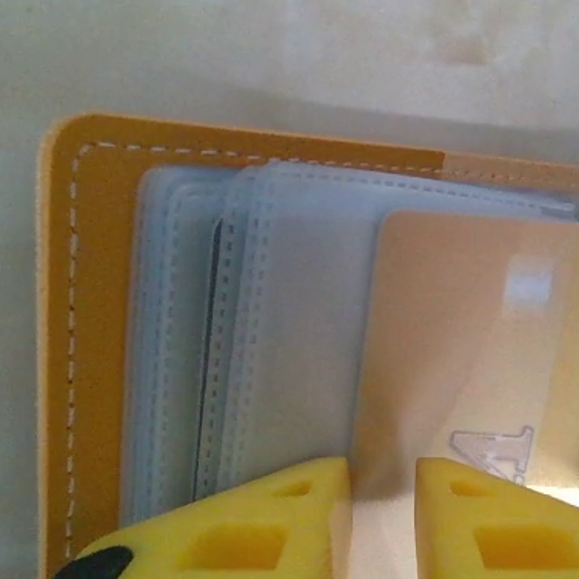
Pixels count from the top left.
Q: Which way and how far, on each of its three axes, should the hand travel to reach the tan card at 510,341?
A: Right by 0.8 in, then up by 0.8 in, then forward by 0.4 in.
